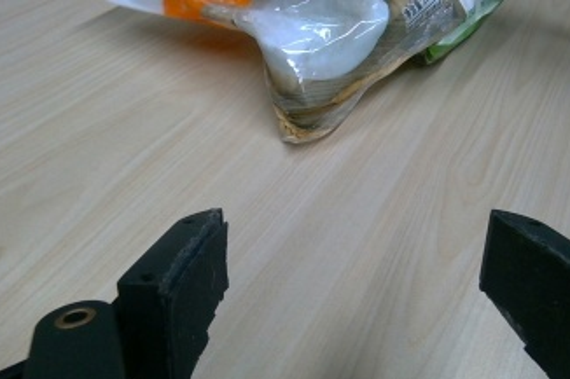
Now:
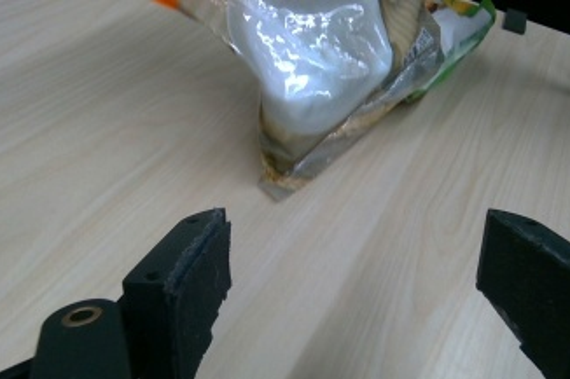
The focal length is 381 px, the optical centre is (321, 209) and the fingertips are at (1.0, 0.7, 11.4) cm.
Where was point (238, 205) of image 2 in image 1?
[266, 161]
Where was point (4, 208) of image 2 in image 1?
[53, 168]
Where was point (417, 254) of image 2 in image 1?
[440, 204]
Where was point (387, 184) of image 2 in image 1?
[410, 139]
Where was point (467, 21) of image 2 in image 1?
out of view
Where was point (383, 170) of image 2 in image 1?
[406, 126]
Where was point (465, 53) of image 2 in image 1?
[488, 13]
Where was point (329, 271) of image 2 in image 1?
[355, 220]
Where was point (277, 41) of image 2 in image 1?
out of view
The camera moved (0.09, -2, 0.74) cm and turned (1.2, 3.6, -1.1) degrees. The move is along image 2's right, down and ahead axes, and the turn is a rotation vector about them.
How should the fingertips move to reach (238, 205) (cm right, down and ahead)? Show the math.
Same point in image 1: (266, 161)
Lens distortion: small
Without the rotation = (266, 161) rotated by (-1.2, -3.6, 1.1) degrees = (242, 167)
Disparity in y = 167 - 205 = -38 px
Pixels from centre = 167 - 209 = -42 px
Depth = (focal length · move down - pixels from centre · move ahead) / disparity = (381 · (-2) - (-42) · 0.74) / (-38) = (-762 - (-31.08)) / (-38) = -730.92 / (-38) = 19.2 cm
Right of the camera = (x - centre x) · depth / focal length = (238 - 321) · 19.2 / 381 = -4.2 cm
Down from the camera = (y - centre y) · depth / focal length = (205 - 209) · 19.2 / 381 = -0.2 cm
Offset = (right, down, depth) - fingertips = (-4.2, -0.2, 19.2) - (1.0, 0.7, 11.4) = (-5.2, -0.9, 7.8) cm
Would closing now pinch that exact spot? no
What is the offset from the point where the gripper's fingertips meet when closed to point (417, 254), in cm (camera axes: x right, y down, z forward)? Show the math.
Same point in image 1: (440, 204)
Lens distortion: small
Without the rotation = (440, 204) rotated by (-1.2, -3.6, 1.1) degrees = (414, 214)
Disparity in y = 214 - 254 = -40 px
Pixels from centre = 214 - 209 = 5 px
Depth = (focal length · move down - pixels from centre · move ahead) / disparity = (381 · (-2) - 5 · 0.74) / (-40) = (-762 - 3.7) / (-40) = -765.7 / (-40) = 19.1 cm
Right of the camera = (x - centre x) · depth / focal length = (417 - 321) · 19.1 / 381 = 4.8 cm
Down from the camera = (y - centre y) · depth / focal length = (254 - 209) · 19.1 / 381 = 2.3 cm
Offset = (right, down, depth) - fingertips = (4.8, 2.3, 19.1) - (1.0, 0.7, 11.4) = (3.8, 1.6, 7.7) cm
Would closing now pinch that exact spot? no
